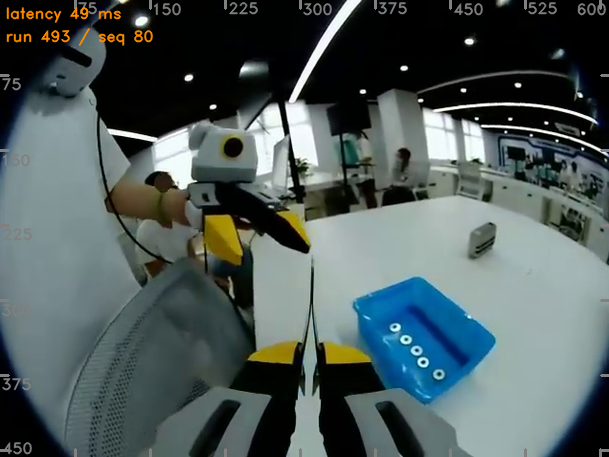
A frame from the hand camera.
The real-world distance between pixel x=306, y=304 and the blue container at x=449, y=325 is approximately 9.3 in.
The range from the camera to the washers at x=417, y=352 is 7.6 in.
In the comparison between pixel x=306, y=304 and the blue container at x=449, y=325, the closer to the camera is the blue container at x=449, y=325.
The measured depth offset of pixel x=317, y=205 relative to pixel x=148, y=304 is 119.3 in.
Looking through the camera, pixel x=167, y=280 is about 8.4 in away.
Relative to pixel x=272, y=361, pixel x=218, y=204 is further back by 4.3 in.
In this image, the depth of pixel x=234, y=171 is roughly 8.3 in.
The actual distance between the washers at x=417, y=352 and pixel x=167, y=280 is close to 13.3 in.
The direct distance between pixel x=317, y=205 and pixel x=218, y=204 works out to 120.1 in.
